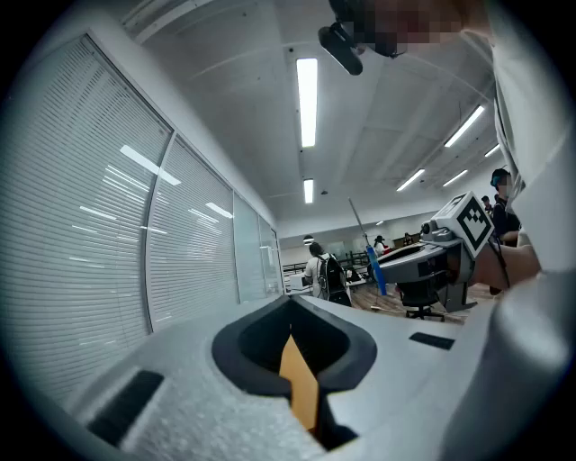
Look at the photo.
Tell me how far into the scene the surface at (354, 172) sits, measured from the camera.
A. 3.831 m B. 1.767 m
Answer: A
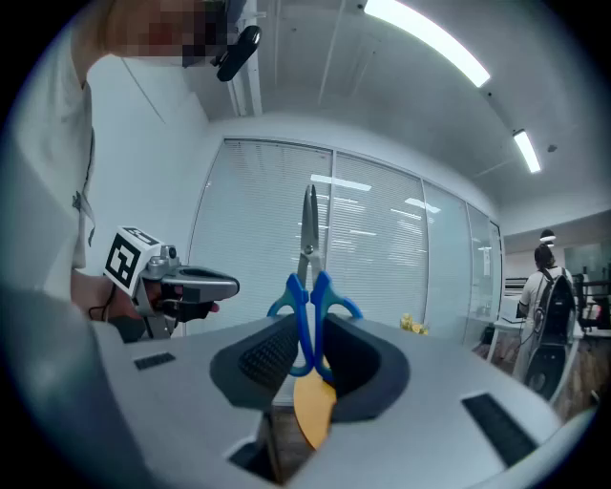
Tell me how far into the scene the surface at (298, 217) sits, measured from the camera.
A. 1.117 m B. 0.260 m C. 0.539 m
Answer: A
